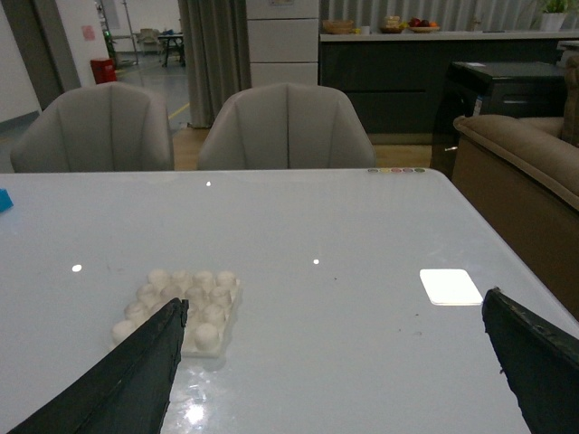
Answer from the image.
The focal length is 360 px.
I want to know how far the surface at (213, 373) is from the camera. 39.0 centimetres
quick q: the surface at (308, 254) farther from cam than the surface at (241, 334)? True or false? true
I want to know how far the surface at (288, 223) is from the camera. 67.4 centimetres
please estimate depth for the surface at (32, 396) 36.6 centimetres
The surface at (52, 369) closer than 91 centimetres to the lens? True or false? true
